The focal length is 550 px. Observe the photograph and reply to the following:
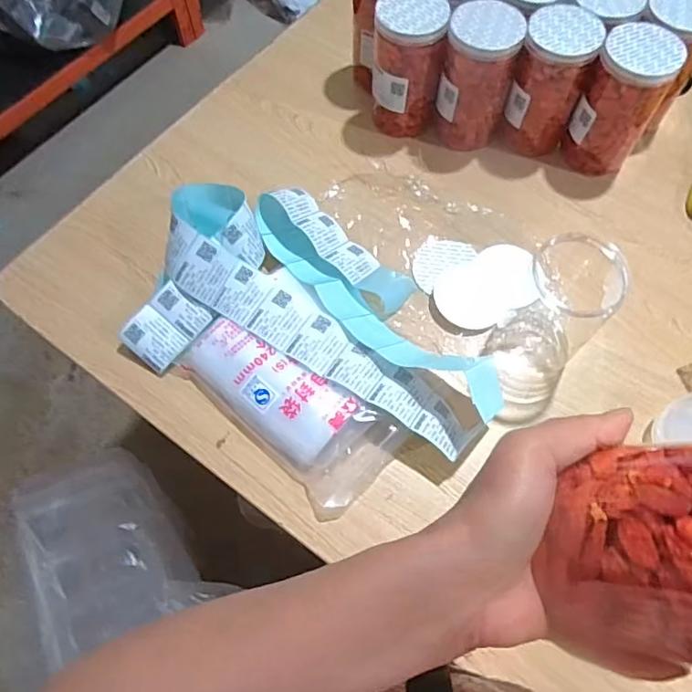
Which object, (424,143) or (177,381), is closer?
(177,381)

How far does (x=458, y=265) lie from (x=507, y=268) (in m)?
0.06

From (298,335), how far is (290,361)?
1.16 inches

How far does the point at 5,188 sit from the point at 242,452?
1.35 m

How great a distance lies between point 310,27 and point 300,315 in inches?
19.69

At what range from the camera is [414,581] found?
0.729 ft

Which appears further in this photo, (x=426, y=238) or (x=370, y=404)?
(x=426, y=238)

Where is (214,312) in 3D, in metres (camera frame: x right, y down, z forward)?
(-0.142, -0.036, 0.594)

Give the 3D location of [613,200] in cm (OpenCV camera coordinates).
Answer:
(33.6, -18.3, 69.3)

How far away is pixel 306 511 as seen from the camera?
0.54m

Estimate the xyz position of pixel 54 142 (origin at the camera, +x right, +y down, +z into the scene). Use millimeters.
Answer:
(-840, -585, 1588)

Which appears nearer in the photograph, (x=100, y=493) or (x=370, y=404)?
(x=370, y=404)

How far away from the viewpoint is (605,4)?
62.3 centimetres

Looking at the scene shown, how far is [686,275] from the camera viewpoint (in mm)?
645

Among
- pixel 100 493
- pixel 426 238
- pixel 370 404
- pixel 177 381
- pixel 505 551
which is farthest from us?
pixel 100 493

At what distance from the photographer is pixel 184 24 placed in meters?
1.74

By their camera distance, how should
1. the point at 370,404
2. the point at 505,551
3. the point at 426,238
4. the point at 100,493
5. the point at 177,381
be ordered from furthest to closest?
the point at 100,493 → the point at 426,238 → the point at 177,381 → the point at 370,404 → the point at 505,551

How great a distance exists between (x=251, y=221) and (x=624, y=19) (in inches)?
18.84

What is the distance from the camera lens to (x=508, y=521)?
0.22 m

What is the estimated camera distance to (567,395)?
57.3cm

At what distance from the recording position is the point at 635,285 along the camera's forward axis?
636 millimetres

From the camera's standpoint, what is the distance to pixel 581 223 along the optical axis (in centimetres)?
68.0

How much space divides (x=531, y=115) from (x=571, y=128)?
0.05m
